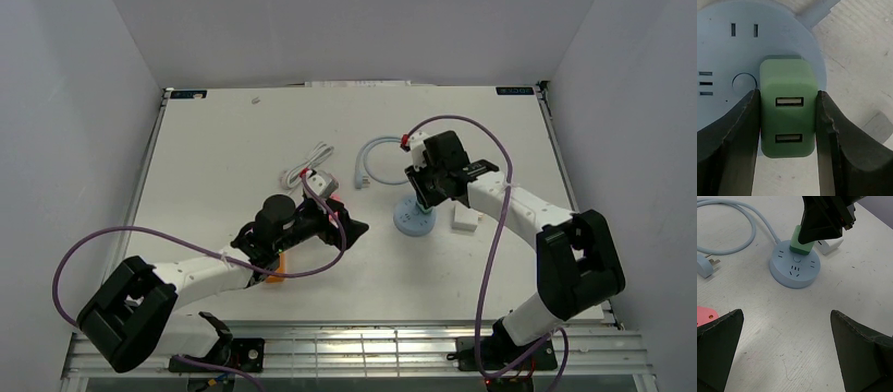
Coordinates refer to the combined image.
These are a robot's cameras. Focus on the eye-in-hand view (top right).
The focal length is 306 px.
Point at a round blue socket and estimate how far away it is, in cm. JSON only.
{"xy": [708, 75], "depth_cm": 18.1}
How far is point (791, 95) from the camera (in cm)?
13.5
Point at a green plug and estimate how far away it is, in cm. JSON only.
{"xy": [788, 116], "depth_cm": 13.6}
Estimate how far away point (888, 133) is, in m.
0.20
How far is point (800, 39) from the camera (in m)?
0.18
